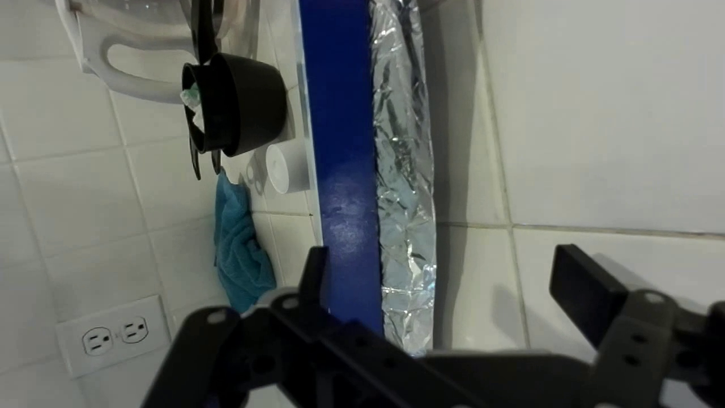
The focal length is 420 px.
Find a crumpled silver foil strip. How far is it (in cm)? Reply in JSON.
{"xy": [404, 193], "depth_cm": 22.0}
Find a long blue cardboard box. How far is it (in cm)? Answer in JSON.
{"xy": [345, 142], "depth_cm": 21.1}
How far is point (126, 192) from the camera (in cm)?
54.0
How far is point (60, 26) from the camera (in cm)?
50.2
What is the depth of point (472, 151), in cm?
21.5
